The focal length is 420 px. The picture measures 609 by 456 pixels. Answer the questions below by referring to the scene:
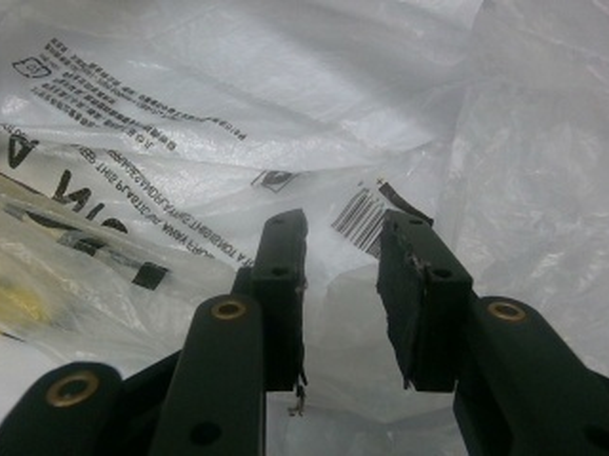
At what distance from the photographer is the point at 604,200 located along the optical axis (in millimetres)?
210

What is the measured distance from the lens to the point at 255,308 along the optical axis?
0.241 feet

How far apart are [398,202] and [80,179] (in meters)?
0.146

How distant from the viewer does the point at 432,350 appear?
79mm

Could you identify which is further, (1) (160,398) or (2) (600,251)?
(2) (600,251)

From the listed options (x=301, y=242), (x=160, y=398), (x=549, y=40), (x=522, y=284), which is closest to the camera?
(x=160, y=398)

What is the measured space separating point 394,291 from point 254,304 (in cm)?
3.5

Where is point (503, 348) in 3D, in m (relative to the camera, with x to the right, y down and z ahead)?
(0.030, 0.018, 0.063)

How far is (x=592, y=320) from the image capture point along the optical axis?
0.182 metres

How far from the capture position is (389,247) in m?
0.105

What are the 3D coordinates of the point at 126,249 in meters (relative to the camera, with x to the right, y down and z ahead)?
(-0.075, 0.009, 0.175)

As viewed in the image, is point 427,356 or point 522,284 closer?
point 427,356

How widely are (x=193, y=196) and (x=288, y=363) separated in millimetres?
125

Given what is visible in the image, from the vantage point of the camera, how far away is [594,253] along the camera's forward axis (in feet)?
0.644

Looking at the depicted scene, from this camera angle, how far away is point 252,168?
0.654 ft

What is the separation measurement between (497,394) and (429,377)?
2.2 centimetres

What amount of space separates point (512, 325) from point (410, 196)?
0.135 m

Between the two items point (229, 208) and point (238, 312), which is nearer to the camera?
point (238, 312)

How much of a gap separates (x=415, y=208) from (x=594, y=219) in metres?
0.092

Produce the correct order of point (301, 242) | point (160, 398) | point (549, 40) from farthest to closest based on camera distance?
1. point (549, 40)
2. point (301, 242)
3. point (160, 398)

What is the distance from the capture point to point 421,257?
0.273ft

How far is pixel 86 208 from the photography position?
18.1 centimetres

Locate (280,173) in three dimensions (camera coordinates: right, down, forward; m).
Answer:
(-0.012, -0.026, 0.200)
